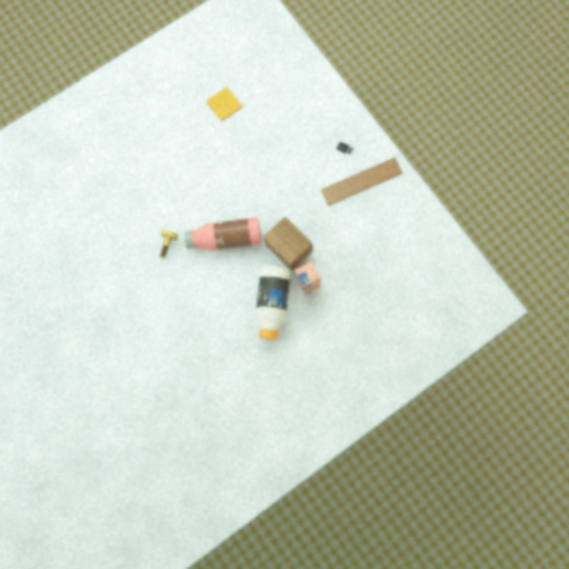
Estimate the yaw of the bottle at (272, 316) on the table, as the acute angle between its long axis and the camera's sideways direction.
Approx. 84°

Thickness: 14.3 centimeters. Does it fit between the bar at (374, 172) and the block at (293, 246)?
No

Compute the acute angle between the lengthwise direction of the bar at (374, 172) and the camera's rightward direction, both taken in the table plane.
Approx. 24°

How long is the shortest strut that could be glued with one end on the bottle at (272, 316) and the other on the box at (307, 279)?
Approx. 0.9 centimeters

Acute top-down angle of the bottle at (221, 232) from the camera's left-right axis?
Approx. 7°

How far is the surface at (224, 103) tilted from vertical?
Approx. 90°

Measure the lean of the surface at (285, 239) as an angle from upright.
Approx. 90°

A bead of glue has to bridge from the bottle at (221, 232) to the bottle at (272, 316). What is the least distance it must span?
Approx. 4.0 centimeters

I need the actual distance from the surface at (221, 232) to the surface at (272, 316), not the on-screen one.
Approx. 15.7 centimeters

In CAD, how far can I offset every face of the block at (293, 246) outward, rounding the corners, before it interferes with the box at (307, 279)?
Approx. 1.7 centimeters

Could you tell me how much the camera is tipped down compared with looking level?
Approx. 77°

